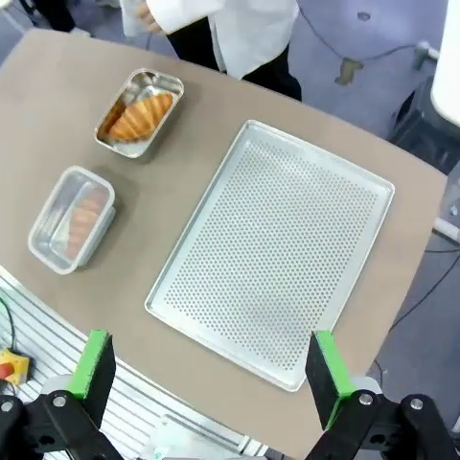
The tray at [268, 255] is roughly 31 cm across.
